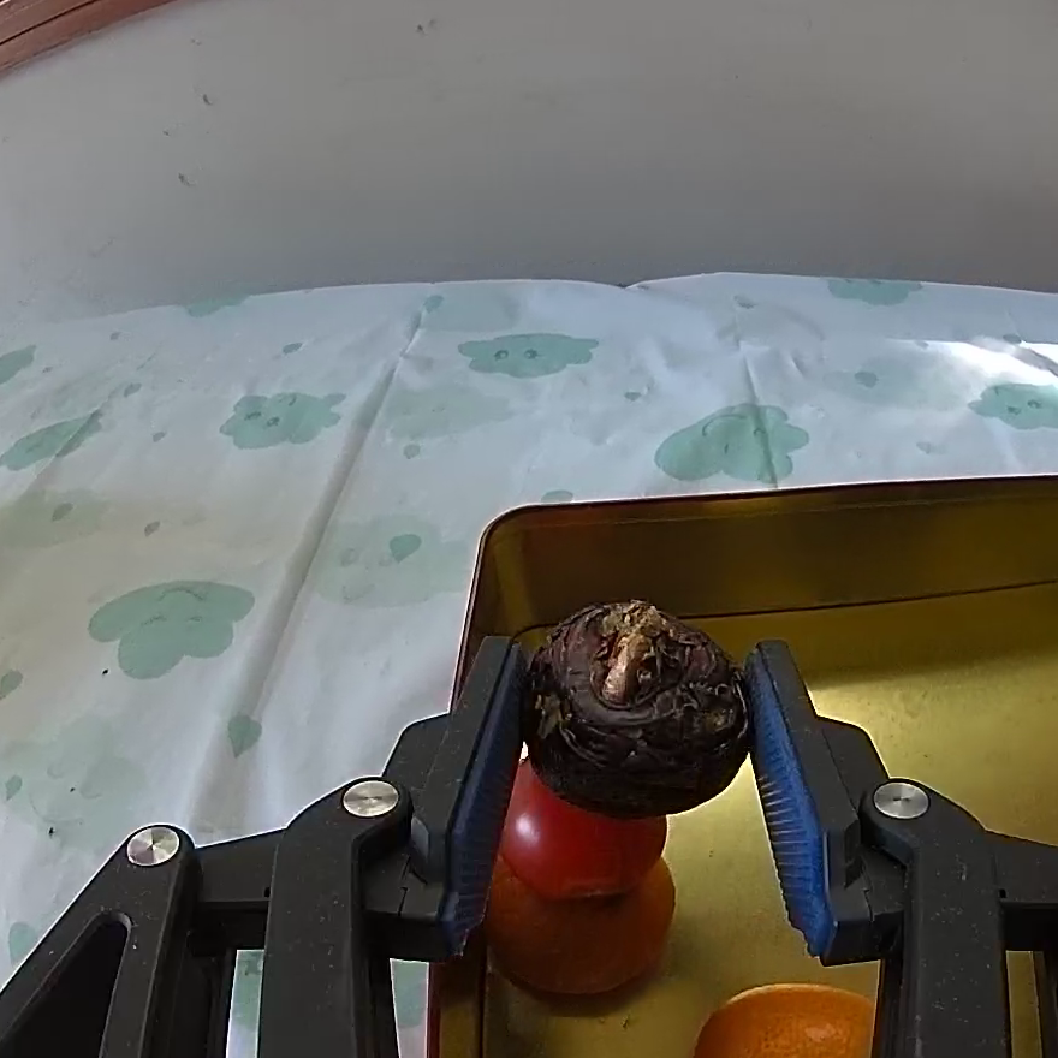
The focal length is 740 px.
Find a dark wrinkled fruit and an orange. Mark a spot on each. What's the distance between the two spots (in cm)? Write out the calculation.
Dark wrinkled fruit: pixel (637, 706), depth ~ 10.1 cm
Orange: pixel (784, 1053), depth ~ 9.8 cm
Offset across the image ~ 7.4 cm
Depth offset = 10.1 - 9.8 = 0.3 cm
Distance = sqrt(offset across the image**2 + depth offset**2) = sqrt(7.4**2 + 0.3**2) = 7.4 cm
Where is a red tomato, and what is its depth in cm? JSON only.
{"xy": [570, 853], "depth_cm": 11.4}
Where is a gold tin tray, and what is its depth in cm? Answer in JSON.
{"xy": [1051, 652], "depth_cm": 20.5}
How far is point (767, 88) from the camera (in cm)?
46.7
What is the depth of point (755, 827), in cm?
16.7
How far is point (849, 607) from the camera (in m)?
0.22
